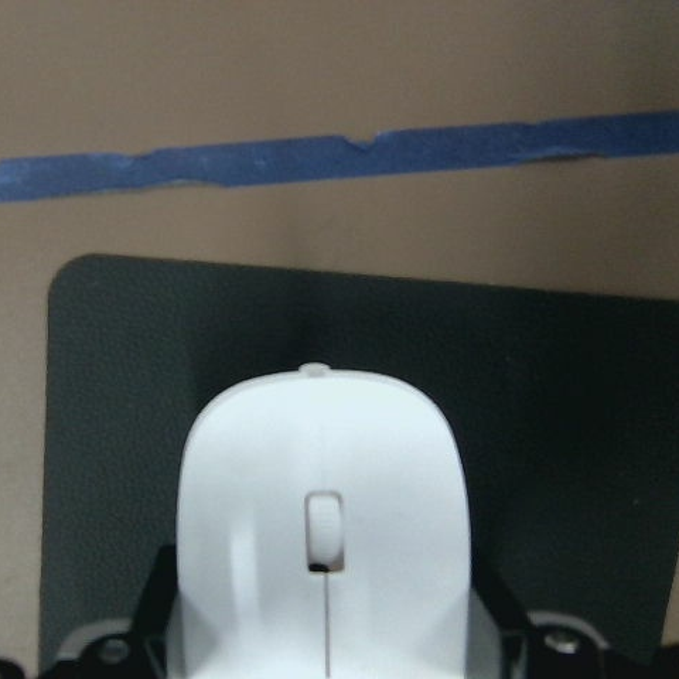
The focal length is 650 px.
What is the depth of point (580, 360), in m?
0.161
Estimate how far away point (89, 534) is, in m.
0.164
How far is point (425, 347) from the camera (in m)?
0.159
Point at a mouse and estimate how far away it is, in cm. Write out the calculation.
Pixel: (323, 502)
Edges: (177, 521), (468, 521)
Apparent span = 468 - 177 = 291 px
Physical span ~ 5.9 cm
Distance = focal length * physical span / apparent span = 650 * 5.9 / 291 = 13.2 cm
